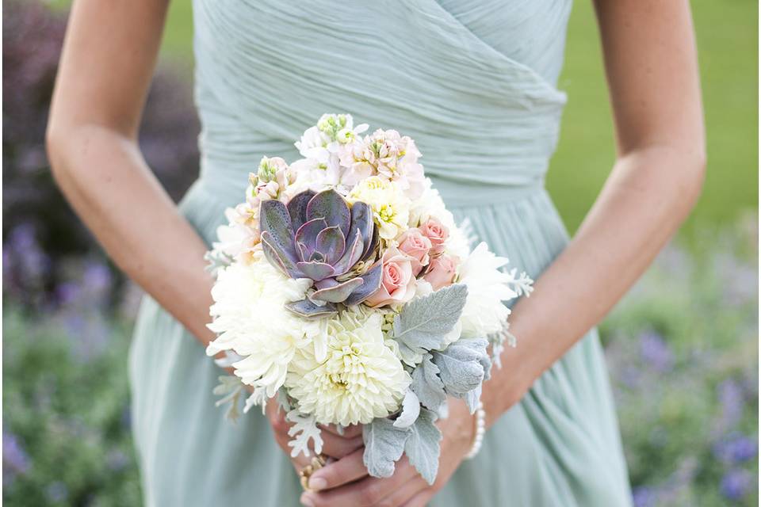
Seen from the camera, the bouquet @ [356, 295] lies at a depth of 93.1 cm.
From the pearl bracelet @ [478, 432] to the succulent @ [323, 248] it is 28.6 cm.
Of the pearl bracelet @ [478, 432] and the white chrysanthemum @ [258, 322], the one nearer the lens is the white chrysanthemum.
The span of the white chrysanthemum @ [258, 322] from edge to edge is 9.6 cm.
